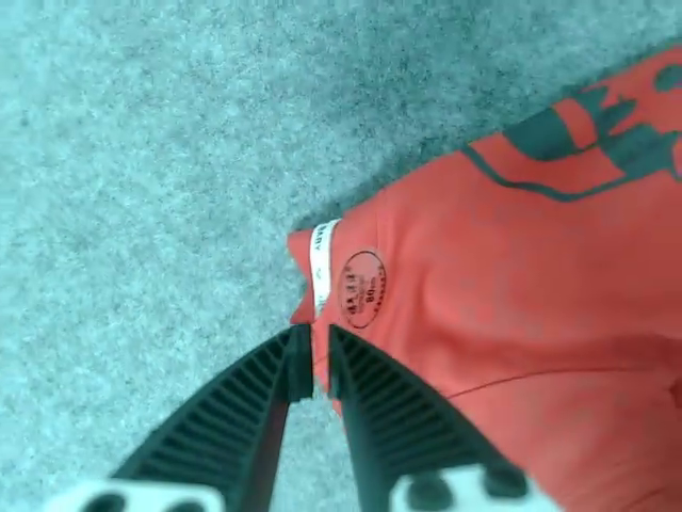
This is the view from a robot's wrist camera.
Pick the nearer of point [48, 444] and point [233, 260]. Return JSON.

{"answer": "point [233, 260]"}

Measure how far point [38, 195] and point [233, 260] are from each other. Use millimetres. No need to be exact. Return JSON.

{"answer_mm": 106}

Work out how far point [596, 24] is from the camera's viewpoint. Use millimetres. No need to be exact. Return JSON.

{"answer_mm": 194}

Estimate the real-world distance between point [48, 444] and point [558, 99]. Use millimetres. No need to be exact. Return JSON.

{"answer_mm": 313}

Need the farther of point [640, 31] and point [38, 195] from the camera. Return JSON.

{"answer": "point [38, 195]"}

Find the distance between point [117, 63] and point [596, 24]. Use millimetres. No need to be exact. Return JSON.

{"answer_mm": 209}

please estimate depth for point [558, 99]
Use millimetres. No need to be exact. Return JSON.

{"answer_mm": 200}

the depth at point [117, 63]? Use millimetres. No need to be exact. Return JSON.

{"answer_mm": 225}

